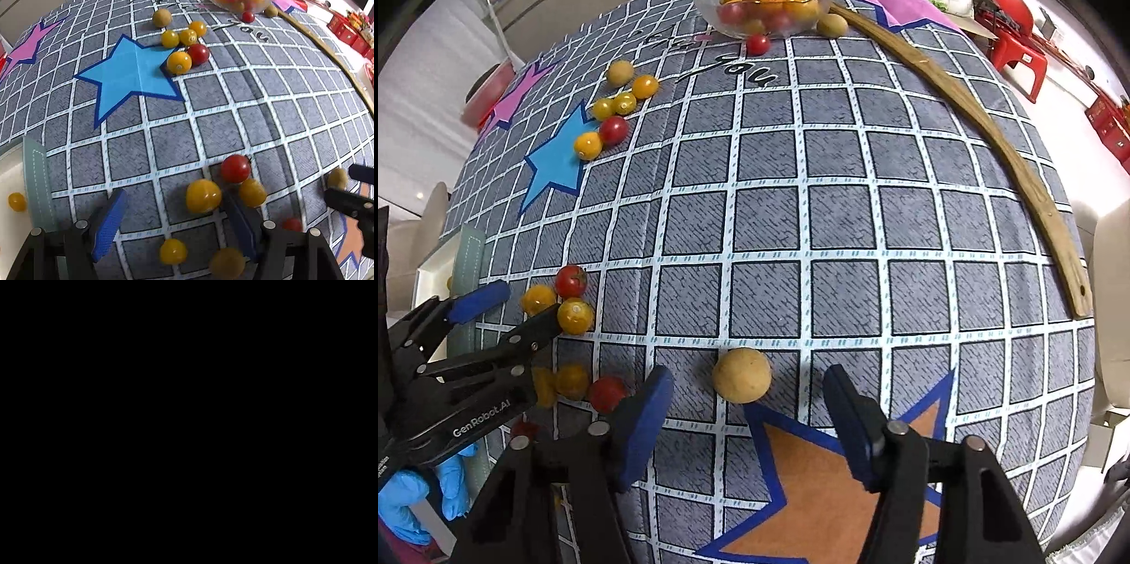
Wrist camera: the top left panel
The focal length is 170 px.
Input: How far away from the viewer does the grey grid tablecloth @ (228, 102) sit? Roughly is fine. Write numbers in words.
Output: six inches
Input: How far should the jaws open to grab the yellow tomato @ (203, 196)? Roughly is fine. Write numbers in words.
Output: one inch
